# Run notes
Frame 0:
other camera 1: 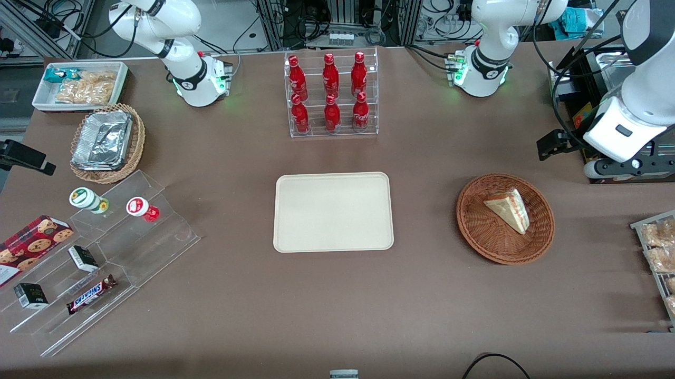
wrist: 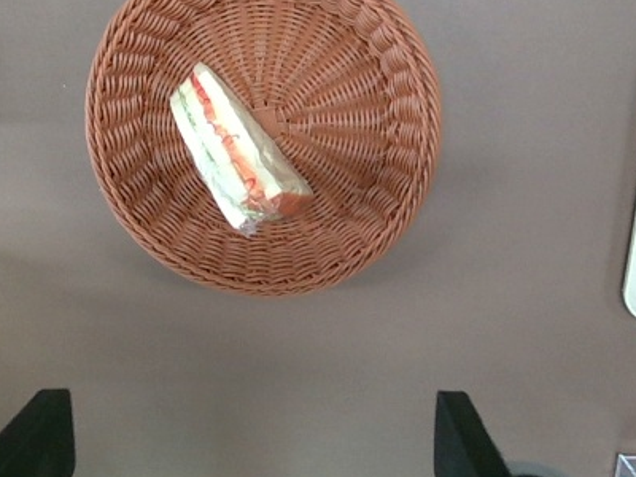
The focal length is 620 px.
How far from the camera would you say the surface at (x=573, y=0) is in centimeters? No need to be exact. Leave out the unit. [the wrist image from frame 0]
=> 52
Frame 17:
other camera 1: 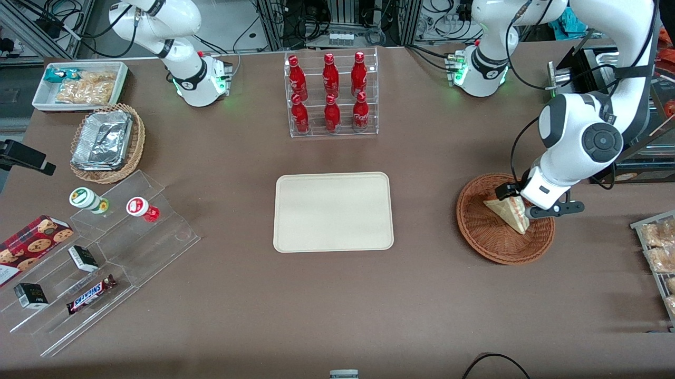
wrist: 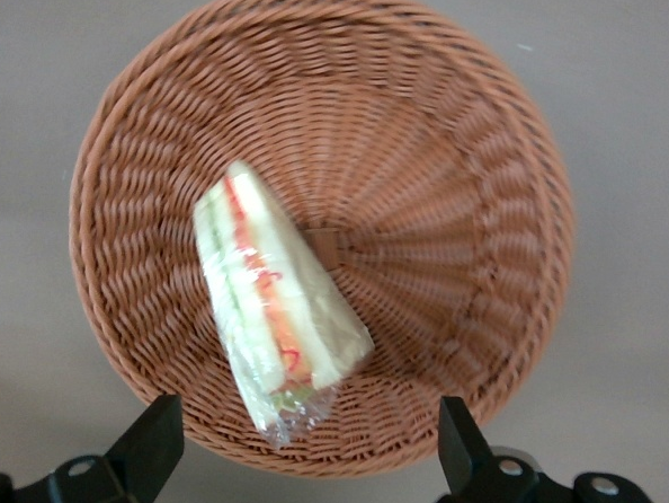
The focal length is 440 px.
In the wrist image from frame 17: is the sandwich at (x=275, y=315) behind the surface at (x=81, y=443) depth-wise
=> no
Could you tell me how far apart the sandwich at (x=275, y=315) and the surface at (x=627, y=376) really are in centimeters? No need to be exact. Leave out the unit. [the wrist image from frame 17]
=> 27
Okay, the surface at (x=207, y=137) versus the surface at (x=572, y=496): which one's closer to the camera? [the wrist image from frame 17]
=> surface at (x=572, y=496)
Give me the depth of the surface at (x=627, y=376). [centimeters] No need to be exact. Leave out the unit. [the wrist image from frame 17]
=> 31
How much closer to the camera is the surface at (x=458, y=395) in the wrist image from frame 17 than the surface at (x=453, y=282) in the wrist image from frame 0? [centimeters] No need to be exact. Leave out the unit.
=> 32
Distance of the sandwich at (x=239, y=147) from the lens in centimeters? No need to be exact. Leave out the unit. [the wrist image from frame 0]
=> 46
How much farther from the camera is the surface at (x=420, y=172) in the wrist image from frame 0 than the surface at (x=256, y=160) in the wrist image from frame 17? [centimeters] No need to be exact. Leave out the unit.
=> 22
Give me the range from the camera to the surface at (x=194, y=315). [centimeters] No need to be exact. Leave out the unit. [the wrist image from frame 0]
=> 61
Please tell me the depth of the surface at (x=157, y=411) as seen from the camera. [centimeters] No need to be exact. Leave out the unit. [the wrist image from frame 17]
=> 13
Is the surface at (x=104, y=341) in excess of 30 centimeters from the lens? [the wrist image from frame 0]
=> yes
